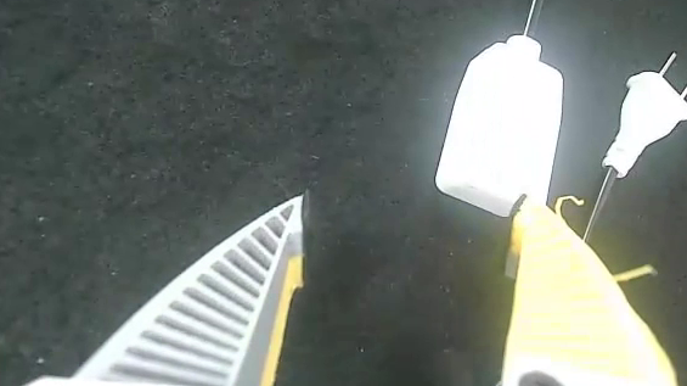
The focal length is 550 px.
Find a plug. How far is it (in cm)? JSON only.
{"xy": [655, 107], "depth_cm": 20.6}
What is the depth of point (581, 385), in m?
0.074
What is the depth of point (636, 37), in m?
0.222
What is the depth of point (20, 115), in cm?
14.2
